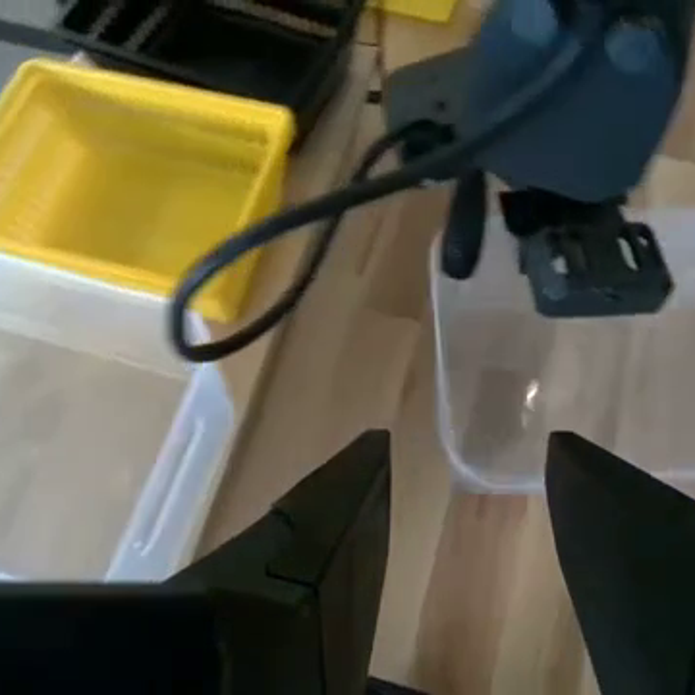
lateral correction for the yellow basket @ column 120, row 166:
left
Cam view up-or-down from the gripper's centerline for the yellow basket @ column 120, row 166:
up
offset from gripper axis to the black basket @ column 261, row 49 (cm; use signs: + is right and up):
[-12.6, 10.7]
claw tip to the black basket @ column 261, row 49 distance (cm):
42.1
